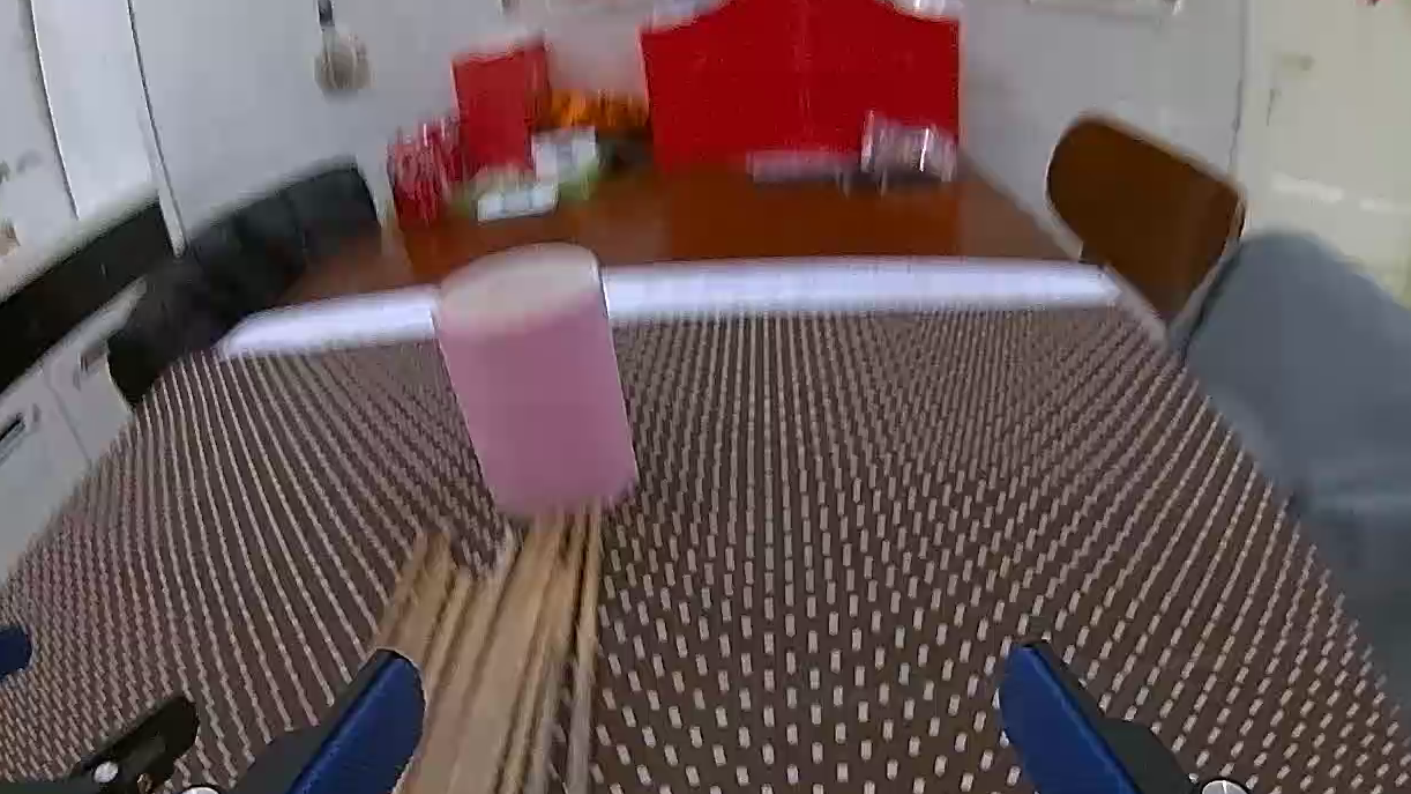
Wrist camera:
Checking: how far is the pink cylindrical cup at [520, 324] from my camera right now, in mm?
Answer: Maybe 289mm.
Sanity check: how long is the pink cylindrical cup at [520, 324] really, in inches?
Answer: close to 5.3in
